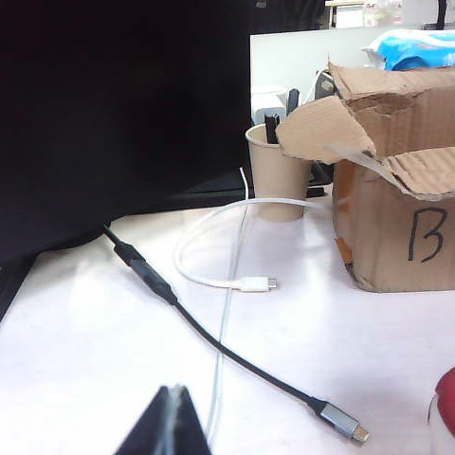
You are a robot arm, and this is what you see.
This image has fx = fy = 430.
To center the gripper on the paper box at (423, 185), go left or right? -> right
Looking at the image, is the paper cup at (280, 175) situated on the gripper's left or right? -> right
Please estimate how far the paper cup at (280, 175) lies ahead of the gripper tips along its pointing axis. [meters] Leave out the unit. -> 0.36
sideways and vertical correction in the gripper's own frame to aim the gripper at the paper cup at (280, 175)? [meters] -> 0.07 to the right, 0.09 down
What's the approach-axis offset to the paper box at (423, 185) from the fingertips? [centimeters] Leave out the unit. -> 17
